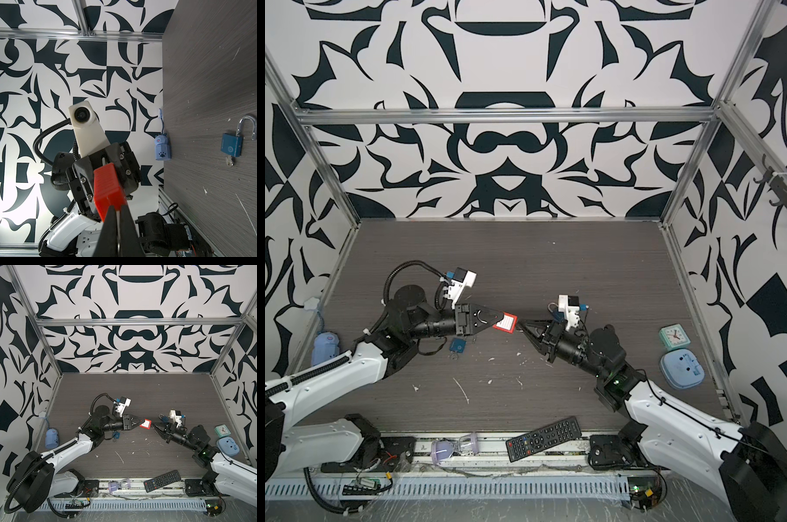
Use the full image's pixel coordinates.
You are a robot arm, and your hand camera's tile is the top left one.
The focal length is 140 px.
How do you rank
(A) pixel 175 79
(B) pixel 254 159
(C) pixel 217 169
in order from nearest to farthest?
(B) pixel 254 159
(C) pixel 217 169
(A) pixel 175 79

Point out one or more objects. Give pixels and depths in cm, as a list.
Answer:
- key (229, 164): 29.2 cm
- red padlock (107, 189): 9.9 cm

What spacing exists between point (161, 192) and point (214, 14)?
2.148ft

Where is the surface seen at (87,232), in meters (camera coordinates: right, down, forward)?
(-0.127, 0.298, 0.428)

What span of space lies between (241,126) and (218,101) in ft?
0.264

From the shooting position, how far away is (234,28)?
0.973 ft

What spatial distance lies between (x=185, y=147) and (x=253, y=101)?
25.1 centimetres

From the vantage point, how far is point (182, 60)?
1.701 feet

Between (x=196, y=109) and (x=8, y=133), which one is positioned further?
(x=8, y=133)

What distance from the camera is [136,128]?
0.774 meters

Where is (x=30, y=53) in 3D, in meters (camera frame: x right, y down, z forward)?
(-0.532, -0.383, 0.750)

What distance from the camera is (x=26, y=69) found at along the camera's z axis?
74.1 cm

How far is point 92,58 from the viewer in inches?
30.70

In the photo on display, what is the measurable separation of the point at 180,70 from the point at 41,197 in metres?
0.830

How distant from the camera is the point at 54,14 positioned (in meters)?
0.655

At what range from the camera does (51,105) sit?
73.7 cm

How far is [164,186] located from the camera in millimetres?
676

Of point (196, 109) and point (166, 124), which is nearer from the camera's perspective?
point (196, 109)
